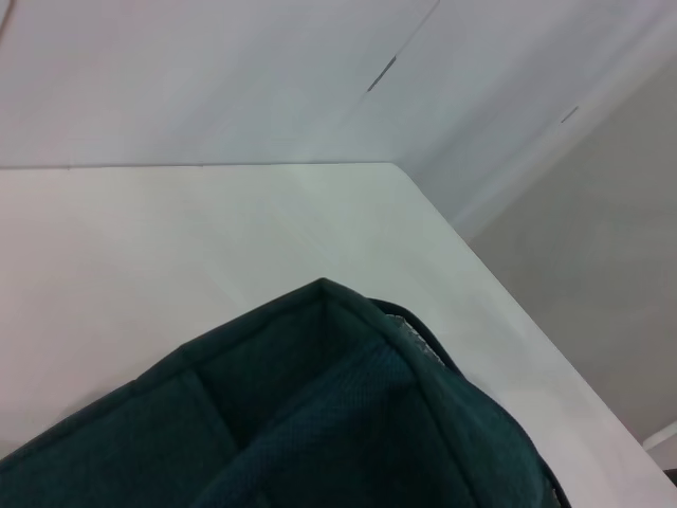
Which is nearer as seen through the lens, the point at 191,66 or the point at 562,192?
the point at 191,66

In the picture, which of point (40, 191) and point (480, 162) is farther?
point (480, 162)

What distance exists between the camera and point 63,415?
343 millimetres

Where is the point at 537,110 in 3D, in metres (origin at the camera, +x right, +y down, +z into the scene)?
(0.349, -0.247, 1.097)

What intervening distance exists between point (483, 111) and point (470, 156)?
15.1 cm

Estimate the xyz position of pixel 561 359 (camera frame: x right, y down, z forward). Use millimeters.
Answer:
(285, 127, 805)

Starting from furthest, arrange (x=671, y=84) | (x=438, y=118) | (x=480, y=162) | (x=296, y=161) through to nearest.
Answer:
1. (x=671, y=84)
2. (x=480, y=162)
3. (x=438, y=118)
4. (x=296, y=161)

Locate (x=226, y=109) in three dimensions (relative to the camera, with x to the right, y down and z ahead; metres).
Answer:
(-0.085, -0.121, 0.529)

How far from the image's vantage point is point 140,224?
0.48 meters

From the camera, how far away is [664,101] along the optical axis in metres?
1.47

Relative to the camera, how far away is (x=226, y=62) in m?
0.48

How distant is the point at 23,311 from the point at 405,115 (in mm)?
518

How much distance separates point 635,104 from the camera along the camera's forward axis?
4.895 ft

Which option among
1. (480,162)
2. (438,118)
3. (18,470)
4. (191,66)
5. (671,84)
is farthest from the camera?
(671,84)

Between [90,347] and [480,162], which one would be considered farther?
[480,162]

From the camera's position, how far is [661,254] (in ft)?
4.94

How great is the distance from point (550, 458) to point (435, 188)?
1.897 ft

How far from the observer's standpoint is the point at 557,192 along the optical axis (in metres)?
1.60

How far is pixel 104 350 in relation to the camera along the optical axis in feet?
1.27

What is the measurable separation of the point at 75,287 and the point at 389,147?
50.7 cm

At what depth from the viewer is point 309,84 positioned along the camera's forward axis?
57.4 centimetres

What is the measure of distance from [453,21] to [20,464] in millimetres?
544

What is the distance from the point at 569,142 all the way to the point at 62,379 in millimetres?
1344
